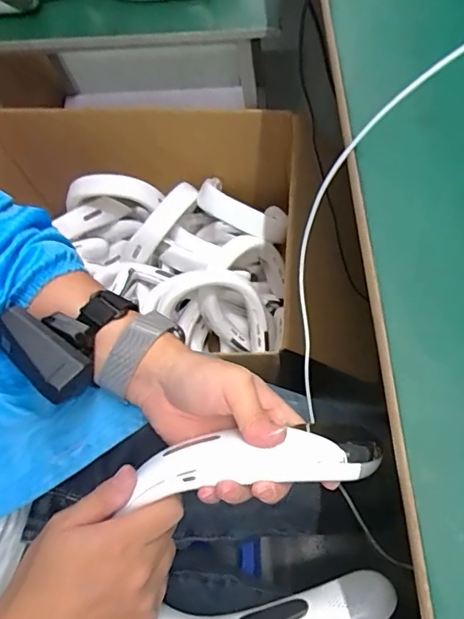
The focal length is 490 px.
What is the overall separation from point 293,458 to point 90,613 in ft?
0.503

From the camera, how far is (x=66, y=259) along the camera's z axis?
405 millimetres

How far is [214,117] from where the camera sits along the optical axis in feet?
3.075

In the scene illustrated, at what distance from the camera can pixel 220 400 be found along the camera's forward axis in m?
0.336

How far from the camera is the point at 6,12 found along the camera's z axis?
0.859m

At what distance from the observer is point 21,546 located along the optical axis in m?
0.378

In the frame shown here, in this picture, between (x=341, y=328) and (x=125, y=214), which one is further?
(x=125, y=214)

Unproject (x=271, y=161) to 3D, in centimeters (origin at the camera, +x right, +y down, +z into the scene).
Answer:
(8.2, -28.3, 97.6)

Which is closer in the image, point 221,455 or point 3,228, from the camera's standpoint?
point 221,455

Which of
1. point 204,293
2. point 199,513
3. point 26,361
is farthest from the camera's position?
point 204,293

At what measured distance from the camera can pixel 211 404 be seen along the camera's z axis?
339 mm

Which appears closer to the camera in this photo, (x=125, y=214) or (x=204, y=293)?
(x=204, y=293)

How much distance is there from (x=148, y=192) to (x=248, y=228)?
225mm

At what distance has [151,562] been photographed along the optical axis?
318 mm

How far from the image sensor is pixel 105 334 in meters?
0.383

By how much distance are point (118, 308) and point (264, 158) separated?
67.1 centimetres

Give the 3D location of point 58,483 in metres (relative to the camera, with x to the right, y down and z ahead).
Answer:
(-0.122, 0.126, 0.367)

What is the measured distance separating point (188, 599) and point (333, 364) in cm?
41.2

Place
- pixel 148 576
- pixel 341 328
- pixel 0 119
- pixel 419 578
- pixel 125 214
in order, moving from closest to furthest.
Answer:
1. pixel 419 578
2. pixel 148 576
3. pixel 341 328
4. pixel 0 119
5. pixel 125 214

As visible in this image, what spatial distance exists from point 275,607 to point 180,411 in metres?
0.181

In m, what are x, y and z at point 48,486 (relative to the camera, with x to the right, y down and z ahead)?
(-0.127, 0.127, 0.363)

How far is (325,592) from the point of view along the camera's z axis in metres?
0.379

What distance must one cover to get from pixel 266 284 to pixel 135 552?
77.3cm
